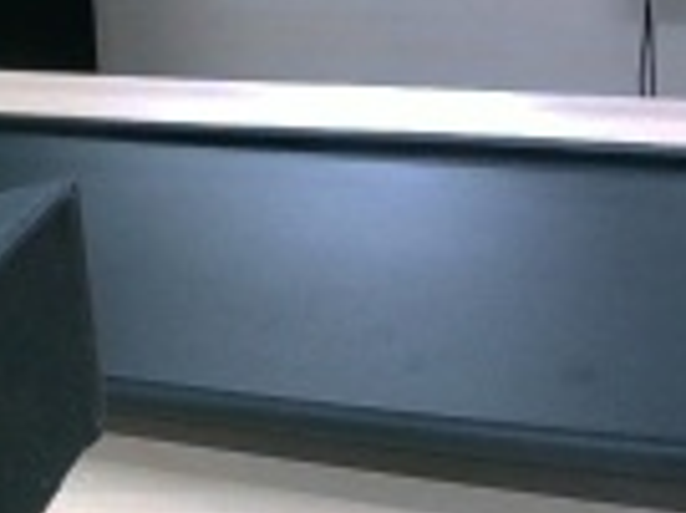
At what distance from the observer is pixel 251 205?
1.528ft

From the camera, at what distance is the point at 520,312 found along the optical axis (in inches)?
13.77

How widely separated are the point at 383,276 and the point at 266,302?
4.2 centimetres

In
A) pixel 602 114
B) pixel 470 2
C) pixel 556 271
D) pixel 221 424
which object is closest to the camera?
pixel 221 424

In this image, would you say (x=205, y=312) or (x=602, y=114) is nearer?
(x=205, y=312)

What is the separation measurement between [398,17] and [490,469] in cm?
168.5

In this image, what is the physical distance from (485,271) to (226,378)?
0.338ft

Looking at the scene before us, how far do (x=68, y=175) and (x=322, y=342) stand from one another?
232 mm

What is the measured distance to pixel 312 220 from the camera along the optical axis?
1.453ft

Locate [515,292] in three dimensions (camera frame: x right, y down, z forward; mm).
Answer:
(58, 12, 364)

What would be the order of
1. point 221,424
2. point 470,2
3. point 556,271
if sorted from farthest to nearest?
point 470,2, point 556,271, point 221,424

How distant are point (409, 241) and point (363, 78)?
1596 mm

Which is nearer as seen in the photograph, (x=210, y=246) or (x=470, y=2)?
(x=210, y=246)

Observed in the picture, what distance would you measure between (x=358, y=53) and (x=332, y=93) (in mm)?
1303

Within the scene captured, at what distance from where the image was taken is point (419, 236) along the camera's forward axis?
0.419 meters

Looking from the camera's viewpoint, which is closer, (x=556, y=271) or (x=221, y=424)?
(x=221, y=424)

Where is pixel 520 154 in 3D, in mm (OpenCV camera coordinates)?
(82, -47, 502)

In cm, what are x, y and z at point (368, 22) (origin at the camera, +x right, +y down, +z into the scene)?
(4.8, -41.3, 193.9)

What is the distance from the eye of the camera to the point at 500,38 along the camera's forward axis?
1848 mm

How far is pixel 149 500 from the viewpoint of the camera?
0.296 meters

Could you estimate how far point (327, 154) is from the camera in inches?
20.91

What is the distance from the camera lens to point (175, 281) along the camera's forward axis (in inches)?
15.60

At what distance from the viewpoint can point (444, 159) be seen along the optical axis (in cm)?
51.2
